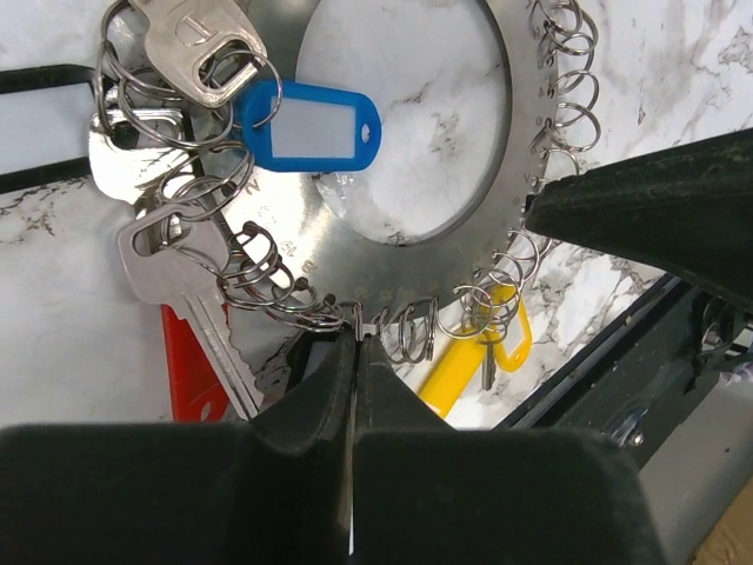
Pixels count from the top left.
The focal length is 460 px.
Does the blue tag fit in 0.0097 m of space side to side? True or false?
False
Not the pixel distance, the real one: how far is the blue tag at pixel (325,130) from the silver key at pixel (166,277) (metres)? No need to be exact.
About 0.06 m
